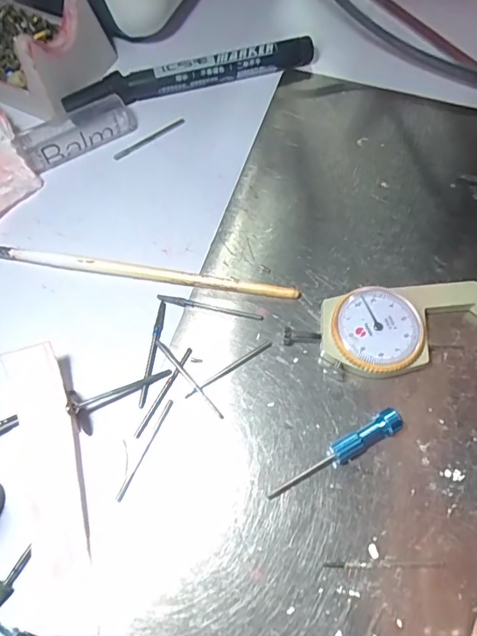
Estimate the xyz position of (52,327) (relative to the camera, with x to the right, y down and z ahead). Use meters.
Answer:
(-0.086, 0.004, 0.216)

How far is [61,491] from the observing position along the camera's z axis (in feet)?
0.598

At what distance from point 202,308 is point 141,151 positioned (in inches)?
3.96

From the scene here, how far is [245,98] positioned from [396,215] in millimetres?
112

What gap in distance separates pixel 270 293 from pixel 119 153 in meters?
0.117

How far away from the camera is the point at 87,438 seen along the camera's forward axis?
0.638 ft

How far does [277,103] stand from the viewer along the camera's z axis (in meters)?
0.273

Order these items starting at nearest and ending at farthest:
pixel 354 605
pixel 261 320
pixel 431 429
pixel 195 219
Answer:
pixel 354 605
pixel 431 429
pixel 261 320
pixel 195 219

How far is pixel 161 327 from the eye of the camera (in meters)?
0.212

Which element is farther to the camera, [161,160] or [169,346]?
[161,160]

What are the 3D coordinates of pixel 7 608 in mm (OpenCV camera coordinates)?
(-84, 105, 170)

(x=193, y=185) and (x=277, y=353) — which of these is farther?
(x=193, y=185)

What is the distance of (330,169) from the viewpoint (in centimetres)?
24.7

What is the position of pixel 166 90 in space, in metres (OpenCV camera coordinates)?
(-0.041, -0.128, 0.265)

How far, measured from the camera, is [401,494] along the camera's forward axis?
0.597 ft

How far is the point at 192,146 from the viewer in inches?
10.14

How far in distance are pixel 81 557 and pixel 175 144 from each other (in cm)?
20.3

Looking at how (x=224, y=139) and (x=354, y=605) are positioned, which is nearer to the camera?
(x=354, y=605)

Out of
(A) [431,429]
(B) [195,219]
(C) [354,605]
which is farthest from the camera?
(B) [195,219]

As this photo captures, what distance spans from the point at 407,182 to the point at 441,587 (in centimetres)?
18.4

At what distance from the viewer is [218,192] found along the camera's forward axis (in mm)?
243

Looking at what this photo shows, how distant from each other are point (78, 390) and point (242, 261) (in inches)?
3.74

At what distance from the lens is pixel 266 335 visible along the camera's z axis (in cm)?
20.9
